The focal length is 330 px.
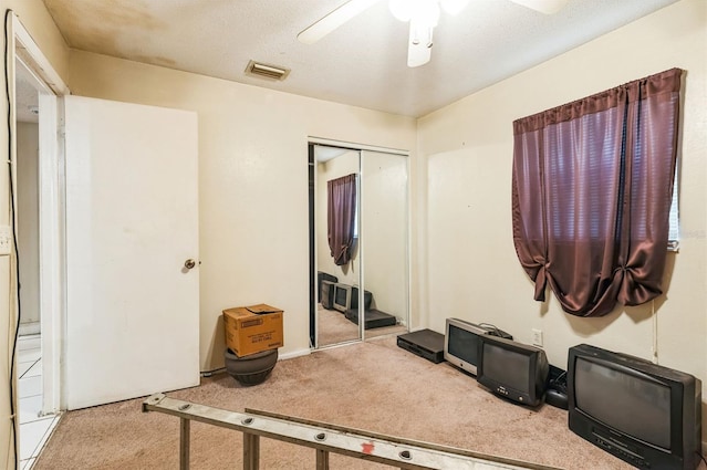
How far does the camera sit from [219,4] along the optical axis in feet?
6.15

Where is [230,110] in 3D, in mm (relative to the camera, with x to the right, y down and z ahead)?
(-1045, -1063, 2815)

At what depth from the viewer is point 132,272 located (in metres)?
2.30

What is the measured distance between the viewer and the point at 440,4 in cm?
178

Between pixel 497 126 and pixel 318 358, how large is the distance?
2.62 m

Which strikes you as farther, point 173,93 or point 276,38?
point 173,93

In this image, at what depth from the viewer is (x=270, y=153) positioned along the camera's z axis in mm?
2988

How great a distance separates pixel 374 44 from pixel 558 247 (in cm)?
193

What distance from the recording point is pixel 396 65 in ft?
8.40

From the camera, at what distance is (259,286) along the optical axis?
9.69 feet

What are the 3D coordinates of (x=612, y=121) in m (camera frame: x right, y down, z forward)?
(1.62, -0.71, 2.07)

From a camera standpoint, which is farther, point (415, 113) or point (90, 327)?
point (415, 113)

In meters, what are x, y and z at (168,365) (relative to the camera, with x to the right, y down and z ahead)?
(-1.35, 0.95, 2.41)

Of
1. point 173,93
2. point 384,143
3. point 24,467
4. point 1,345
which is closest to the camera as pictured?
point 1,345

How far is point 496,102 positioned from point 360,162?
140cm

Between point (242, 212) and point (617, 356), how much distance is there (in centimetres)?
279

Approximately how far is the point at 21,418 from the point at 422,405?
8.21ft

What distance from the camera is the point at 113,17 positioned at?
1970mm

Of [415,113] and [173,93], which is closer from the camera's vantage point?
[173,93]

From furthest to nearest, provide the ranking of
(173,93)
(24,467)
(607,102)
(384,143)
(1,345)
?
(384,143) → (173,93) → (607,102) → (24,467) → (1,345)

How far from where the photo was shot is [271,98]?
2.98 m

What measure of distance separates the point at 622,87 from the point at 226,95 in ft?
9.34

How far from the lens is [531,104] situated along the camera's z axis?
262cm
